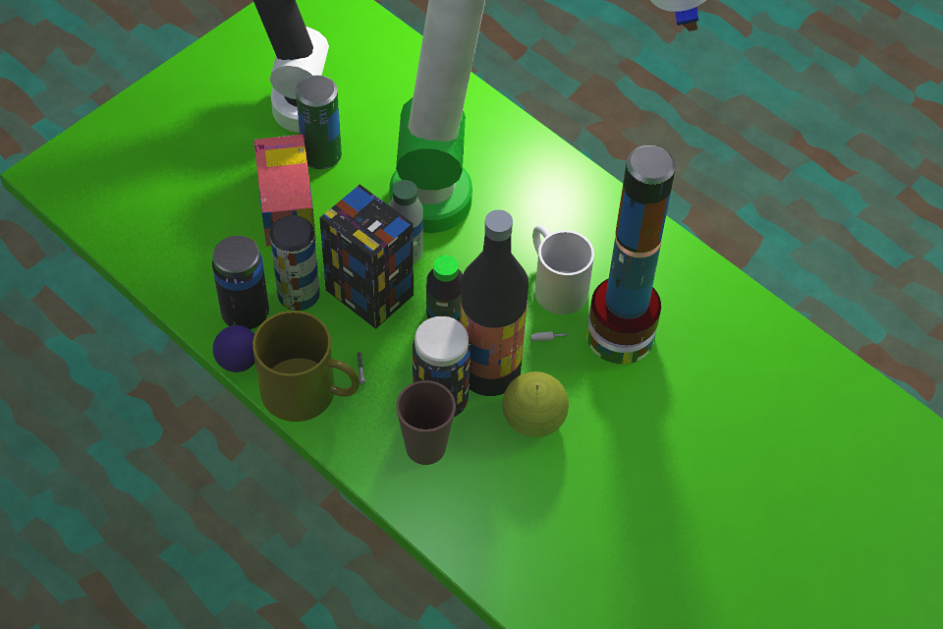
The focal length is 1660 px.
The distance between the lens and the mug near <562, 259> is 209 centimeters.
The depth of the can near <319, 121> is 211 centimeters.
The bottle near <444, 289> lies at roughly 200 centimeters from the camera.
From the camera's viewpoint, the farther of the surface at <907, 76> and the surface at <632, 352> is the surface at <907, 76>.
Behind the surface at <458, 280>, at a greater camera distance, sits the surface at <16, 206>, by 107 centimeters.
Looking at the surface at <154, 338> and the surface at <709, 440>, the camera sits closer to the surface at <709, 440>.
